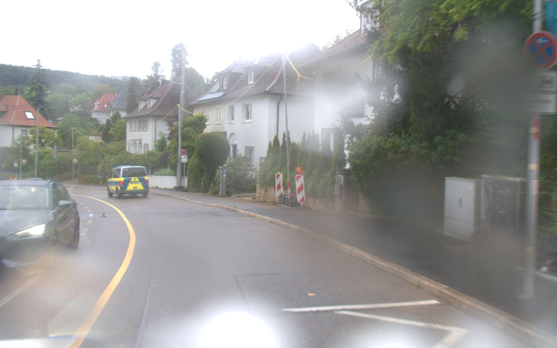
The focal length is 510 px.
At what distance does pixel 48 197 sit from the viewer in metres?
9.94

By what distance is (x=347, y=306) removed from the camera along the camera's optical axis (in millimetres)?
6405

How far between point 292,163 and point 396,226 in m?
8.37

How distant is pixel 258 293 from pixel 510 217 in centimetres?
488

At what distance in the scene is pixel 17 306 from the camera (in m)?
6.68

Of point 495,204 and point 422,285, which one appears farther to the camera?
point 495,204

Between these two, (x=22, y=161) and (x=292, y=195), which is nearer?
(x=292, y=195)

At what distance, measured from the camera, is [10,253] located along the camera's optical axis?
8.01 m

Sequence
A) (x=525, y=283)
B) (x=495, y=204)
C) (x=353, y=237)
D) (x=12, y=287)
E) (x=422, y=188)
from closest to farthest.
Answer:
(x=525, y=283) → (x=12, y=287) → (x=495, y=204) → (x=353, y=237) → (x=422, y=188)

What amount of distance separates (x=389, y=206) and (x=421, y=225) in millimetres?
1062

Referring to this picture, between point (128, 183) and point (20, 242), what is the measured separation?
77.8 ft

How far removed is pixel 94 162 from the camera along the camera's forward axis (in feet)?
200

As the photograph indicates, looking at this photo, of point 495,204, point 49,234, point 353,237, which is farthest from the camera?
point 353,237

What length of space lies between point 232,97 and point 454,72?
24.8m

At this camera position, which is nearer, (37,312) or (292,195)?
(37,312)

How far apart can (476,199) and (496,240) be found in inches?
35.0

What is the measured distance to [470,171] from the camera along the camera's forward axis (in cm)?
1393

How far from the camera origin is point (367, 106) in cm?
1948

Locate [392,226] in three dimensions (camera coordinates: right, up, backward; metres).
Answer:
(3.22, -1.42, -14.38)

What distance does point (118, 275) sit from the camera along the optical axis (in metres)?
8.84

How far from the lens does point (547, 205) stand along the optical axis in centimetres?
908

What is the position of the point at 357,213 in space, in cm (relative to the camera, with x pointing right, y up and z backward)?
(254, -122, -1647)

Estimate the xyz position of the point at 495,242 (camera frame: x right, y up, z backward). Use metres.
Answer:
(4.09, -1.23, -9.57)
